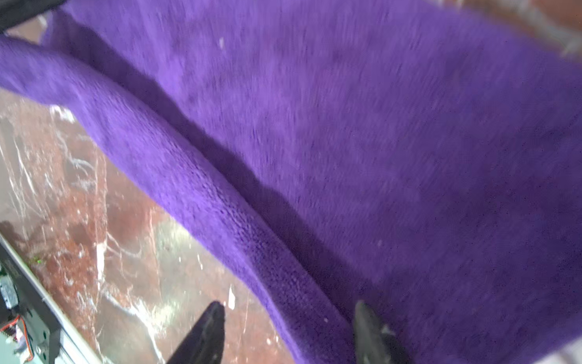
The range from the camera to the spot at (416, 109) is 8.2 cm.
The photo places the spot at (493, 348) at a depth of 9.1 cm.
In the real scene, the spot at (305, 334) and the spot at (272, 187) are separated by 5.5 cm, point to point.
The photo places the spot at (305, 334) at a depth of 10.7 cm.
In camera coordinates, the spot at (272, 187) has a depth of 11.4 cm.
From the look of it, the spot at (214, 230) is 12.3 cm from the camera.
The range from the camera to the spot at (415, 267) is 9.6 cm.
